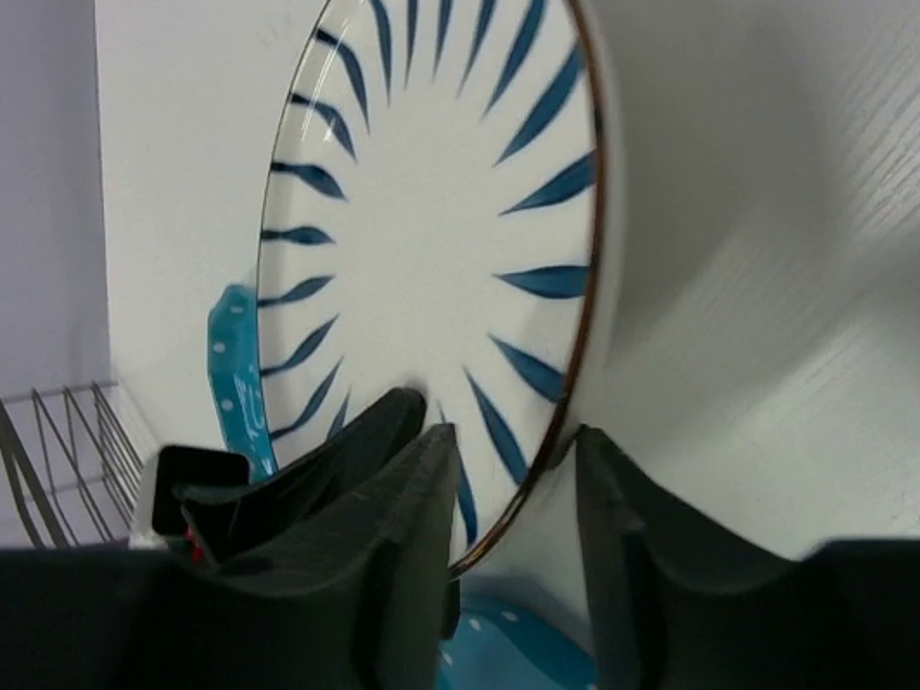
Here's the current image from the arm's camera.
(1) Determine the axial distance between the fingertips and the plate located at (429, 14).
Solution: Something like 13.0 cm.
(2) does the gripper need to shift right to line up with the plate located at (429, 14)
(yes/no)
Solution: no
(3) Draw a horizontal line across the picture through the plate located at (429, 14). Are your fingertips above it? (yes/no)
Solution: No.
